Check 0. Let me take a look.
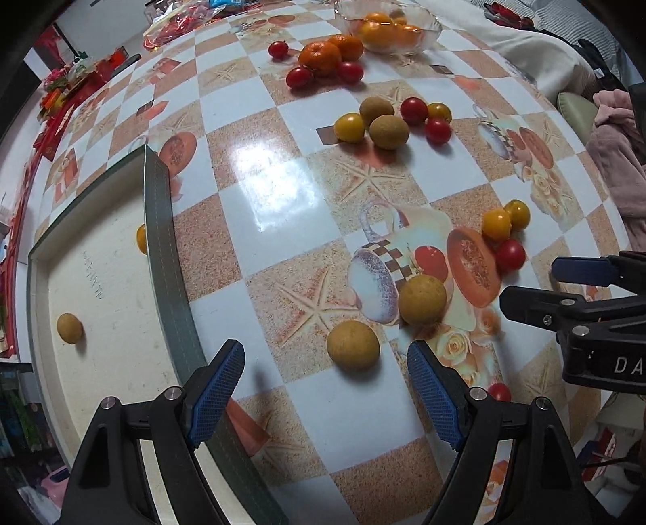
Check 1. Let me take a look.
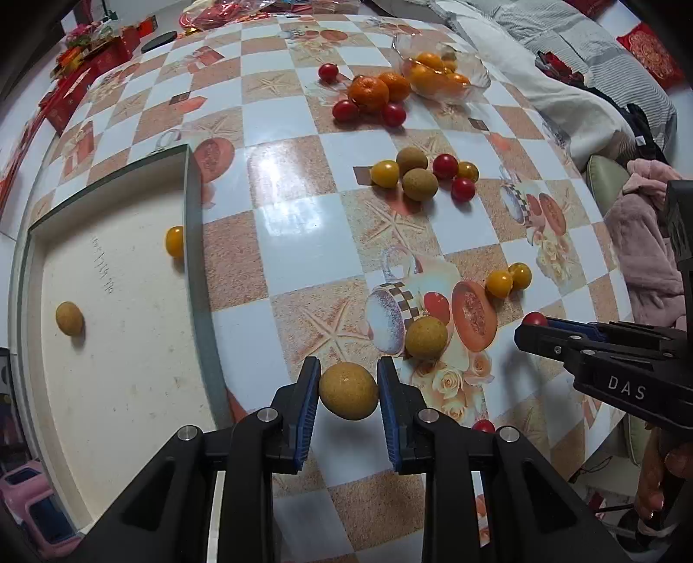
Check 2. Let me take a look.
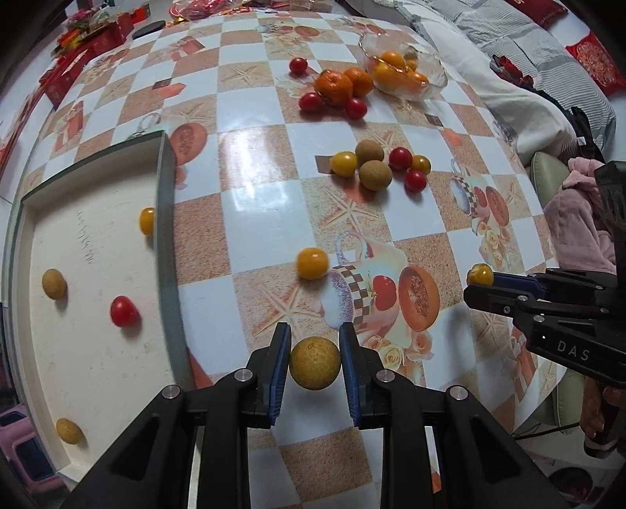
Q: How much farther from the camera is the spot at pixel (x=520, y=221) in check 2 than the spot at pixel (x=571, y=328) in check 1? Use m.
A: 0.096
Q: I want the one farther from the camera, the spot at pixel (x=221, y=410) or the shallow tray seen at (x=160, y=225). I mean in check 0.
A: shallow tray seen at (x=160, y=225)
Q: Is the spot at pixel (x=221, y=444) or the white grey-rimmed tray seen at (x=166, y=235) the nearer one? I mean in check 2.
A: spot at pixel (x=221, y=444)
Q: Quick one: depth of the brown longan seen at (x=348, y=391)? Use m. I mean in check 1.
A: 0.105
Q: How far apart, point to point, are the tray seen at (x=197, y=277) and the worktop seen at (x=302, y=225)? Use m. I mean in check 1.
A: 0.078
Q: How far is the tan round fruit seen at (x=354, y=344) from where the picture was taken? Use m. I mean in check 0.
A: 0.113
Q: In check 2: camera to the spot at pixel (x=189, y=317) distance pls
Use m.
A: 0.149
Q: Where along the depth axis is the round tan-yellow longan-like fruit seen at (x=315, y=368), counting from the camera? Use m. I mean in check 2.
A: 0.100
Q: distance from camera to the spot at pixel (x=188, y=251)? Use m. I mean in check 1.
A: 0.131
